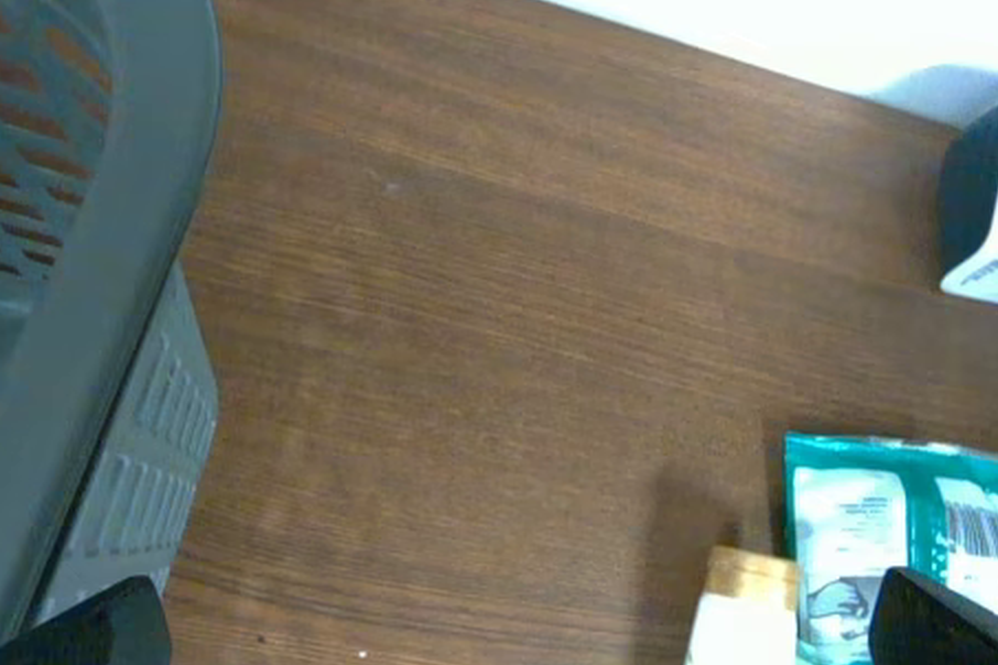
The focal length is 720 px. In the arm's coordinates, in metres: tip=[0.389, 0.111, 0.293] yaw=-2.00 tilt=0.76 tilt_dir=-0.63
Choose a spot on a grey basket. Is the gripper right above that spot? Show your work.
Grey basket: at (20, 73)
Spot straight below the gripper: (415, 580)
Gap right in the image ≈ -0.129 m
Gap up in the image ≈ 0.141 m
Image right, in the arm's axes = (cos(yaw), sin(yaw)) = (cos(-2.00), sin(-2.00)) = (-0.416, -0.909)
Image up, in the arm's axes = (-sin(yaw), cos(yaw)) = (0.909, -0.416)
Move = gap right × image right + gap up × image up = -0.129 × (-0.416, -0.909) + 0.141 × (0.909, -0.416) = (0.182, 0.059) m
Target = tip + move = (0.389, 0.111) + (0.182, 0.059) = (0.571, 0.170) m
Length of the move = √(0.182² + 0.059²) = 0.191 m
Lined up (within 0.02 m)? 0.191 ≥ 0.02, so no
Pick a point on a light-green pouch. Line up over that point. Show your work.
Light-green pouch: at (897, 503)
Spot straight below the gripper: (415, 580)
Gap right in the image ≈ 0.274 m
Gap up in the image ≈ 0.045 m
Image right, in the arm's axes = (cos(yaw), sin(yaw)) = (cos(-2.00), sin(-2.00)) = (-0.416, -0.909)
Image up, in the arm's axes = (-sin(yaw), cos(yaw)) = (0.909, -0.416)
Move = gap right × image right + gap up × image up = 0.274 × (-0.416, -0.909) + 0.045 × (0.909, -0.416) = (-0.073, -0.268) m
Target = tip + move = (0.389, 0.111) + (-0.073, -0.268) = (0.316, -0.157) m
Length of the move = √((-0.073)² + (-0.268)²) = 0.278 m
Lined up before moving (within 0.02 m)? 0.278 ≥ 0.02, so no
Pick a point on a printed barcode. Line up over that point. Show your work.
Printed barcode: at (974, 522)
Spot straight below the gripper: (415, 580)
Gap right in the image ≈ 0.313 m
Gap up in the image ≈ 0.033 m
Image right, in the arm's axes = (cos(yaw), sin(yaw)) = (cos(-2.00), sin(-2.00)) = (-0.416, -0.909)
Image up, in the arm's axes = (-sin(yaw), cos(yaw)) = (0.909, -0.416)
Move = gap right × image right + gap up × image up = 0.313 × (-0.416, -0.909) + 0.033 × (0.909, -0.416) = (-0.100, -0.298) m
Target = tip + move = (0.389, 0.111) + (-0.100, -0.298) = (0.289, -0.187) m
Length of the move = √((-0.100)² + (-0.298)²) = 0.314 m
Lined up before moving (within 0.02 m)? 0.314 ≥ 0.02, so no
